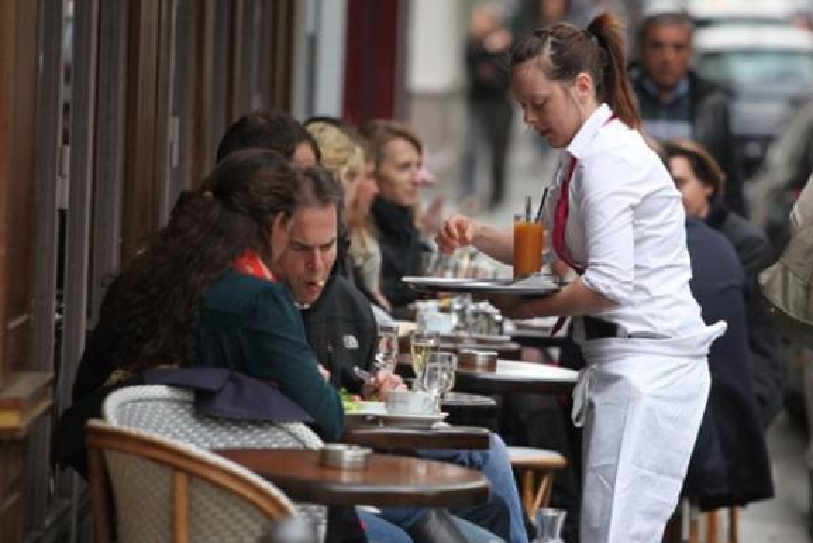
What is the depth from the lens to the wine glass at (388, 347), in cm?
1386.7
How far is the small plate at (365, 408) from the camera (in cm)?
1296.9
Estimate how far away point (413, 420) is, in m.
12.398
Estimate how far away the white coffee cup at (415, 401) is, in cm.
1258.6
